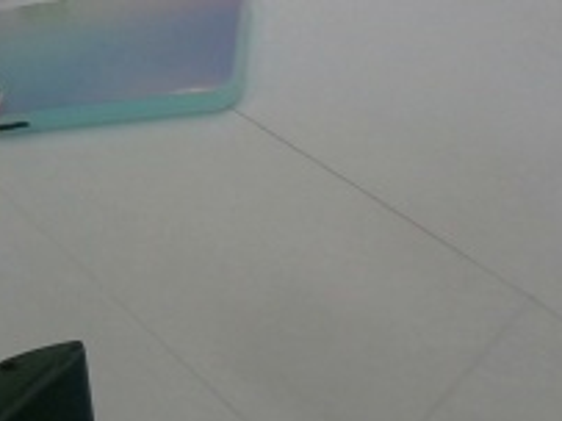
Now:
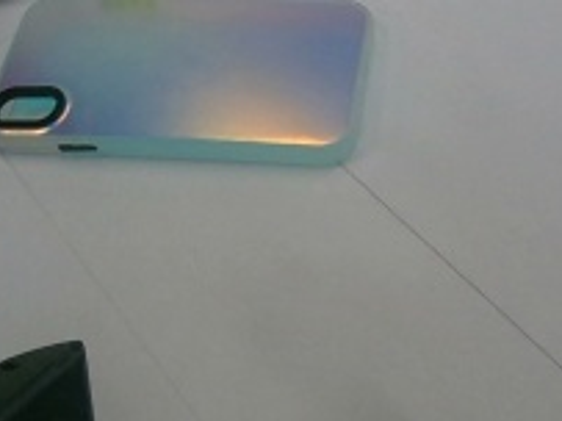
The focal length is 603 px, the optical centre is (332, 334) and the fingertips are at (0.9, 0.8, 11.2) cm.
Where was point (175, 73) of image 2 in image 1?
[88, 56]
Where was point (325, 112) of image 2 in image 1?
[212, 64]
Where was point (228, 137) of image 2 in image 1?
[135, 96]
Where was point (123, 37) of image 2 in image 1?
[43, 36]
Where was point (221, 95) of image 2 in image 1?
[127, 66]
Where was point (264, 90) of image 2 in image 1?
[162, 57]
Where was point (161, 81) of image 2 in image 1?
[77, 64]
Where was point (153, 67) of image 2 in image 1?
[69, 54]
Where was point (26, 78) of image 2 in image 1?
out of view
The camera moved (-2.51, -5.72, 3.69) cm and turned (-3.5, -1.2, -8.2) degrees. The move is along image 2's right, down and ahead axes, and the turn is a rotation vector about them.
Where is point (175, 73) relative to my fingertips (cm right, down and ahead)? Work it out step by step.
In image 1: (88, 56)
Lens distortion: small
With the camera's turn undone = (88, 56) rotated by (3.5, 1.2, 8.2) degrees = (141, -20)
Parallax in y = -20 − 73 = -93 px
Pixels from centre = -20 − 334 = -354 px
Depth = (focal length × move down − pixels from centre × move ahead) / parallax = (603 × (-5.72) − (-354) × 3.69) / (-93) = (-3449.16 − (-1306.26)) / (-93) = -2142.9 / (-93) = 23.0 cm
Right of the camera = (x − centre x) × depth / focal length = (175 − 332) × 23.0 / 603 = -6.0 cm
Down from the camera = (y − centre y) × depth / focal length = (73 − 334) × 23.0 / 603 = -10.0 cm
From the fingertips = (right, down, depth) − fingertips = (-6.0, -10.0, 23.0) − (0.9, 0.8, 11.2) = (-6.9, -10.8, 11.8) cm
Is that point where the fingertips would close? no
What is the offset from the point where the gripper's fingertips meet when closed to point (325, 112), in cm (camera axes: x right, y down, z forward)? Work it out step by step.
In image 1: (212, 64)
Lens distortion: small
With the camera's turn undone = (212, 64) rotated by (3.5, 1.2, 8.2) degrees = (265, 6)
Parallax in y = 6 − 112 = -106 px
Pixels from centre = 6 − 334 = -328 px
Depth = (focal length × move down − pixels from centre × move ahead) / parallax = (603 × (-5.72) − (-328) × 3.69) / (-106) = (-3449.16 − (-1210.32)) / (-106) = -2238.84 / (-106) = 21.1 cm
Right of the camera = (x − centre x) × depth / focal length = (325 − 332) × 21.1 / 603 = -0.2 cm
Down from the camera = (y − centre y) × depth / focal length = (112 − 334) × 21.1 / 603 = -7.8 cm
From the fingertips = (right, down, depth) − fingertips = (-0.2, -7.8, 21.1) − (0.9, 0.8, 11.2) = (-1.1, -8.6, 9.9) cm
Is that point where the fingertips would close? no
